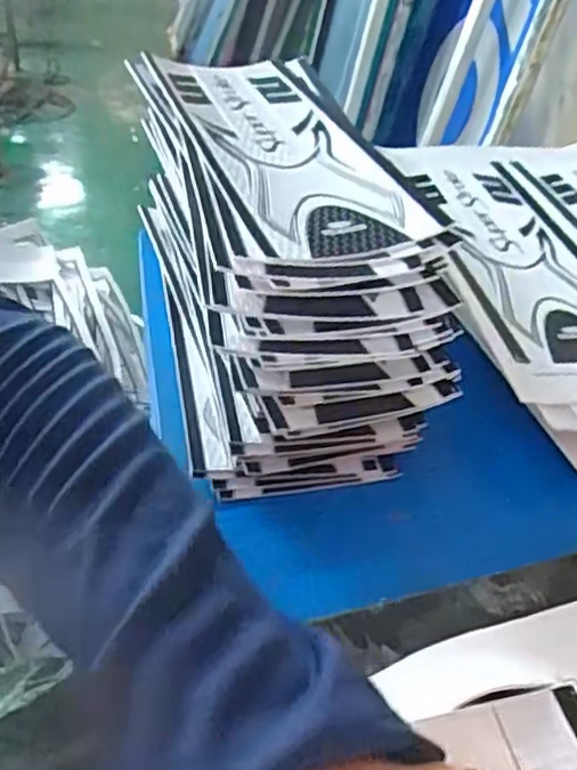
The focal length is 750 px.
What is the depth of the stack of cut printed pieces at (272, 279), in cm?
44.1
